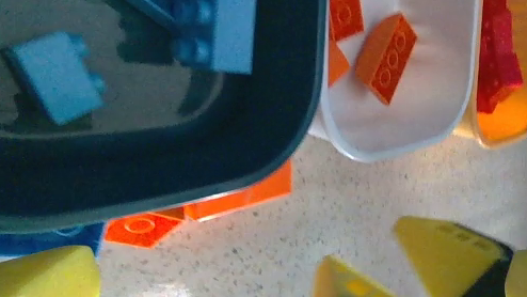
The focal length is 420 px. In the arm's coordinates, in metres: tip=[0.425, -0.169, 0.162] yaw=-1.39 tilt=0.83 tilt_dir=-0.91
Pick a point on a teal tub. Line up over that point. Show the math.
Teal tub: at (136, 171)
Going straight down, the gripper lands at: (139, 186)
Gap right in the image: about 0.007 m
Gap up in the image: about 0.001 m
Image right, in the arm's axes = (cos(yaw), sin(yaw)) = (cos(-1.39), sin(-1.39)) = (0.180, -0.984)
Image up, in the arm's axes = (-sin(yaw), cos(yaw)) = (0.984, 0.180)
Move = gap right * image right + gap up * image up = 0.007 * (0.180, -0.984) + 0.001 * (0.984, 0.180) = (0.002, -0.007) m
Target = tip + move = (0.425, -0.169) + (0.002, -0.007) = (0.427, -0.176) m
Length of the move = sqrt(0.002^2 + (-0.007)^2) = 0.007 m
Lined up before moving (within 0.02 m)? 0.007 < 0.02, so yes
